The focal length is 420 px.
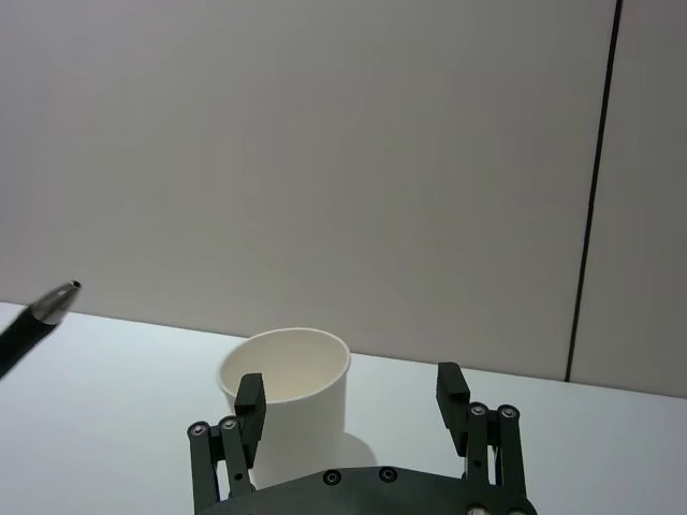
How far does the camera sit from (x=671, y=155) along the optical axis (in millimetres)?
332

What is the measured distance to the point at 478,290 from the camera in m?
0.423

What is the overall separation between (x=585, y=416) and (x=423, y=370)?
0.507 feet

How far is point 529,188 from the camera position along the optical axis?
14.78 inches

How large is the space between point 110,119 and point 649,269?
0.588 metres

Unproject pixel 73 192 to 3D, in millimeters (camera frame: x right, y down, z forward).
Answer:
(-356, -87, 559)

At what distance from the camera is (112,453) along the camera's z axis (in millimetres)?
364

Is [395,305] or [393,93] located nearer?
[393,93]

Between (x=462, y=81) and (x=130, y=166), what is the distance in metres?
0.394

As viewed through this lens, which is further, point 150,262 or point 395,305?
point 150,262

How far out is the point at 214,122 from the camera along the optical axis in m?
0.457

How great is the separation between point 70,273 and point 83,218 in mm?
101

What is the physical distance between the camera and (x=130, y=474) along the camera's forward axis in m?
0.341

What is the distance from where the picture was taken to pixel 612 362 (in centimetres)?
40.2

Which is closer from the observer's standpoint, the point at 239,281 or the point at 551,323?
the point at 551,323

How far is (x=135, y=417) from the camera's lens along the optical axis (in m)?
0.405

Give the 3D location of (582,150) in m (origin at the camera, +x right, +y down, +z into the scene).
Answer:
(0.203, -0.090, 0.352)

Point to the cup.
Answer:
(289,396)
